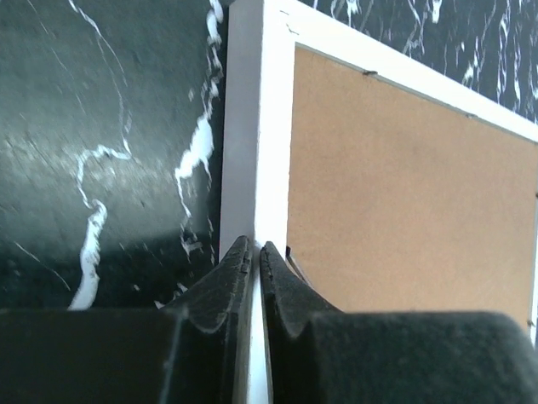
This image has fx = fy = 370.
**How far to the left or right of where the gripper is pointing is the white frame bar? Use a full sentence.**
The left-right offset of the white frame bar with respect to the end effector is 8 mm right.

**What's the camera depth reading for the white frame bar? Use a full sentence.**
Relative to the camera, the white frame bar sits at a depth of 151 mm.

